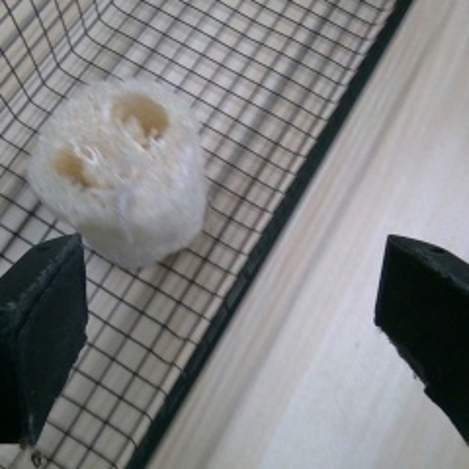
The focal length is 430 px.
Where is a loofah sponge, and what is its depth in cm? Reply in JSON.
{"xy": [116, 165], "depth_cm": 14.0}
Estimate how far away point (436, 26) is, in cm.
26.8
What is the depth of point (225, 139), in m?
0.238
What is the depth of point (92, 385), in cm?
20.1
